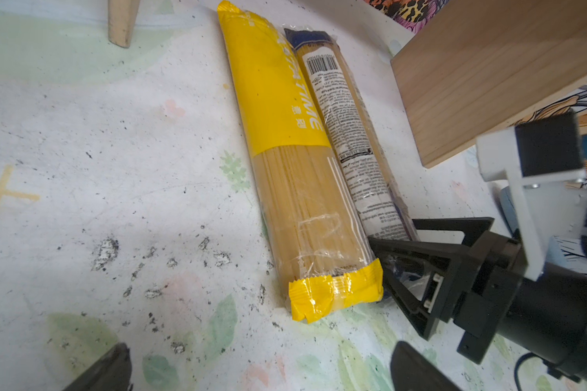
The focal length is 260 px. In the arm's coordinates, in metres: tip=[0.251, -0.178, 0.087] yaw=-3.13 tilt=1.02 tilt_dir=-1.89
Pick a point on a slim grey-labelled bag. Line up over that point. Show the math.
Slim grey-labelled bag: at (352, 137)
Spot straight below the gripper: (199, 360)
Gap right in the image: about 0.129 m
Gap up in the image: about 0.183 m
Image right, in the arm's axes = (cos(yaw), sin(yaw)) = (cos(-3.13), sin(-3.13)) = (-1.000, -0.012)
Image up, in the arm's axes = (-sin(yaw), cos(yaw)) = (0.012, -1.000)
Move = gap right * image right + gap up * image up = 0.129 * (-1.000, -0.012) + 0.183 * (0.012, -1.000) = (-0.127, -0.185) m
New position = tip + move = (0.251, -0.178) + (-0.127, -0.185) = (0.124, -0.363) m
Distance to move = sqrt((-0.127)^2 + (-0.185)^2) = 0.224 m
Lined up to begin with (within 0.02 m)? 0.224 >= 0.02, so no
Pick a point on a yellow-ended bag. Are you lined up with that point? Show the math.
Yellow-ended bag: at (302, 166)
Spot straight below the gripper: (199, 360)
Gap right in the image: about 0.062 m
Gap up in the image: about 0.128 m
Image right, in the arm's axes = (cos(yaw), sin(yaw)) = (cos(-3.13), sin(-3.13)) = (-1.000, -0.012)
Image up, in the arm's axes = (-sin(yaw), cos(yaw)) = (0.012, -1.000)
Move = gap right * image right + gap up * image up = 0.062 * (-1.000, -0.012) + 0.128 * (0.012, -1.000) = (-0.060, -0.129) m
New position = tip + move = (0.251, -0.178) + (-0.060, -0.129) = (0.191, -0.307) m
Distance to move = sqrt((-0.060)^2 + (-0.129)^2) = 0.142 m
Lined up (within 0.02 m)? 0.142 >= 0.02, so no
